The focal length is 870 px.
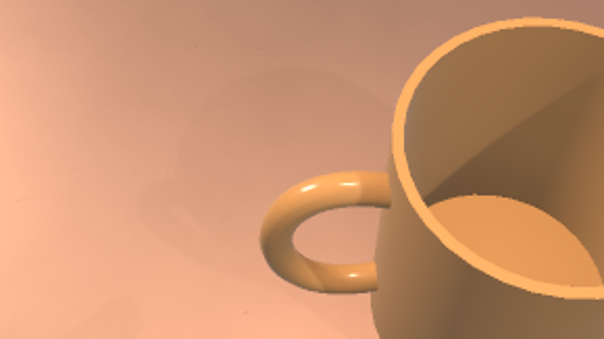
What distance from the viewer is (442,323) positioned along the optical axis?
24.4cm

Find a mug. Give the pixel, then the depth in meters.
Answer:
(530, 196), 0.323 meters

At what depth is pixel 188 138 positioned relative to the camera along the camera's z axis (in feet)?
1.145

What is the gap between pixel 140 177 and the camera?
340 mm

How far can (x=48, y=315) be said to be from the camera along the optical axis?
311mm

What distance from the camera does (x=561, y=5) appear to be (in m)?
0.383

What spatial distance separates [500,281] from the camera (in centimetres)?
20.6

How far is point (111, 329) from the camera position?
0.308 metres
